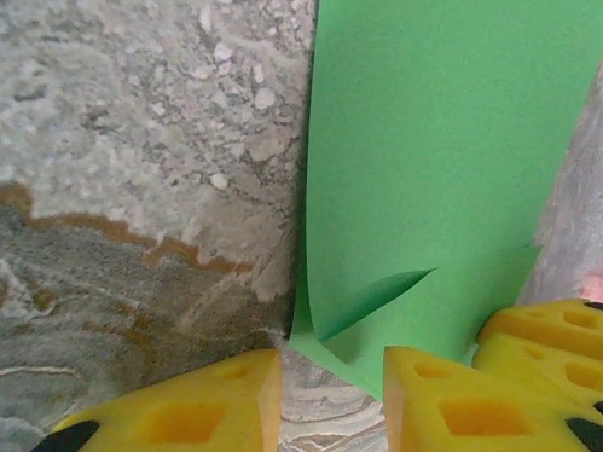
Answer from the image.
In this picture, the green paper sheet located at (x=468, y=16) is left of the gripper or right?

right

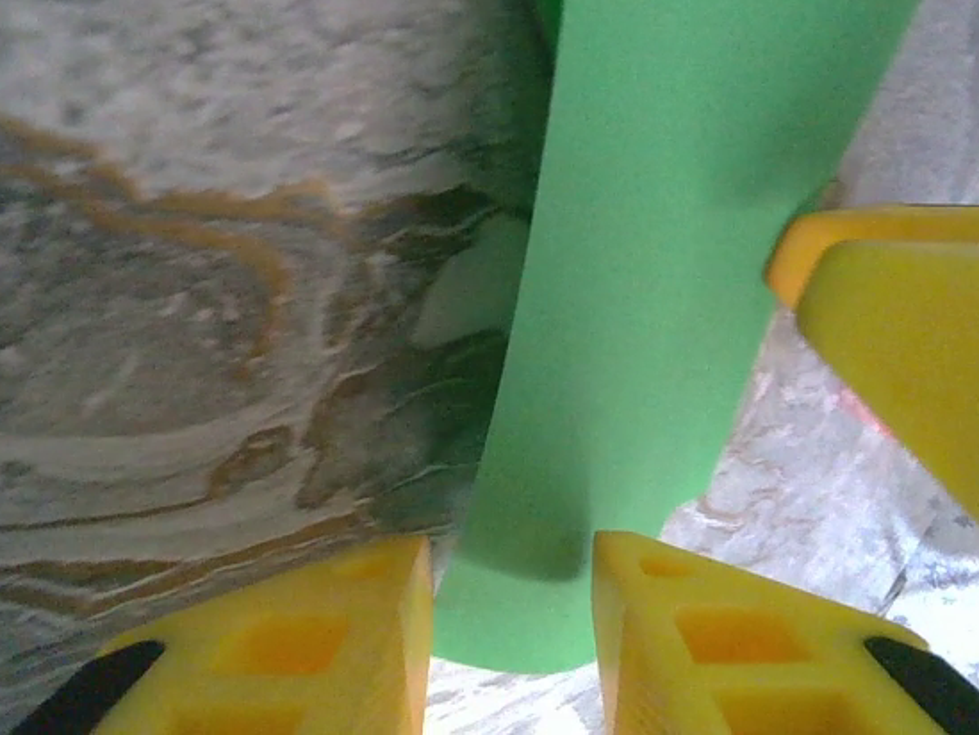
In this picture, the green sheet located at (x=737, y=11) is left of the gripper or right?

right

